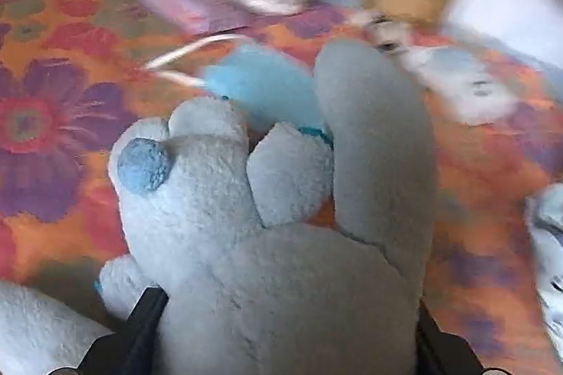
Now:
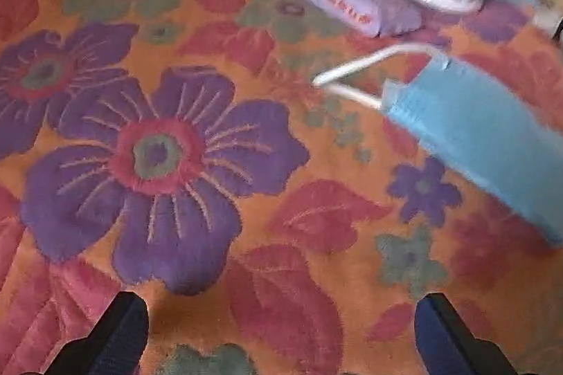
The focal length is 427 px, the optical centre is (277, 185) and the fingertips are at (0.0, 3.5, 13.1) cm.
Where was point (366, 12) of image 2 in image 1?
[198, 14]
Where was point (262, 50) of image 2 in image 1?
[110, 45]
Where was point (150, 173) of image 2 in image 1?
[21, 138]
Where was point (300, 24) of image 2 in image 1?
[142, 24]
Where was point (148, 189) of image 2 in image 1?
[20, 150]
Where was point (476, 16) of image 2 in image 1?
[297, 17]
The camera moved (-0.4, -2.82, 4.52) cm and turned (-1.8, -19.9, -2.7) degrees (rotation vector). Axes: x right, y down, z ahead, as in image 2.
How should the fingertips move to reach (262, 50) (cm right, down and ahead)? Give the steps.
Match in image 1: (110, 45)
Lens distortion: too large to triangulate
Depth ≈ 21.8 cm
Right of the camera ≈ -0.8 cm
Down from the camera ≈ -7.2 cm
From the fingertips = (right, down, depth) - fingertips = (-0.8, -7.2, 21.8) - (0.0, 3.5, 13.1) = (-0.8, -10.7, 8.7) cm
Between the fingers? no
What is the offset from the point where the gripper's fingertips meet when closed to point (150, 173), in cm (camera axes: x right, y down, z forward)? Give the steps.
Match in image 1: (21, 138)
Lens distortion: too large to triangulate
Depth ≈ 16.0 cm
Right of the camera = (x - centre x) × depth / focal length = (150 - 277) × 16.0 / 427 = -4.8 cm
Down from the camera = (y - centre y) × depth / focal length = (173 - 185) × 16.0 / 427 = -0.4 cm
From the fingertips = (right, down, depth) - fingertips = (-4.8, -0.4, 16.0) - (0.0, 3.5, 13.1) = (-4.8, -3.9, 2.9) cm
Between the fingers? no
